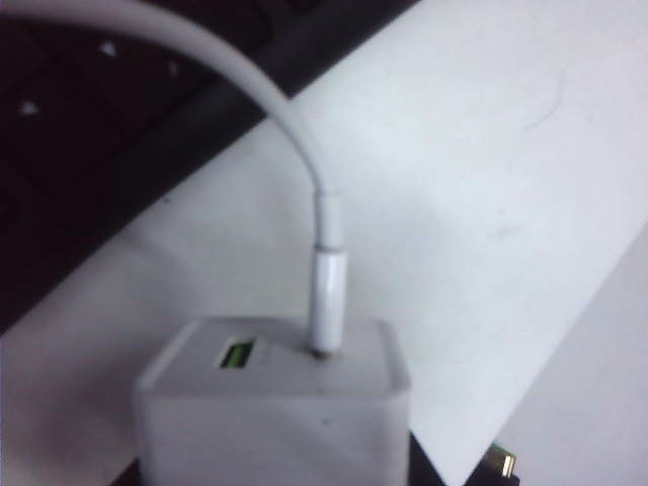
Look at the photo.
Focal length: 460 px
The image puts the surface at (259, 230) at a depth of 121 mm.
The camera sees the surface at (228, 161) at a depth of 116 mm.
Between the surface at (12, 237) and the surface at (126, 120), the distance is 33 mm.
